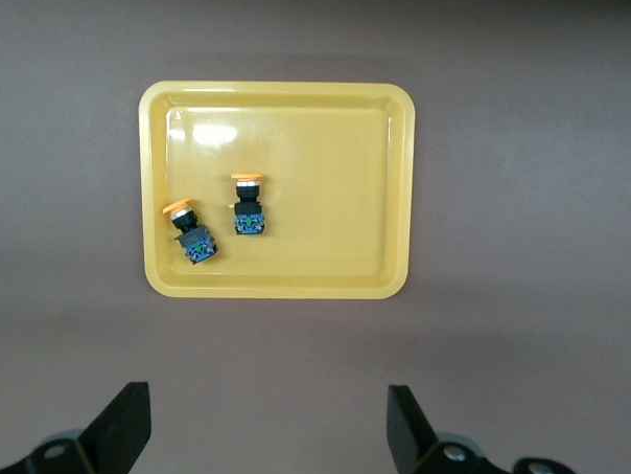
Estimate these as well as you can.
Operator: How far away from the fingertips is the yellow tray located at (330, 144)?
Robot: It's 0.407m.
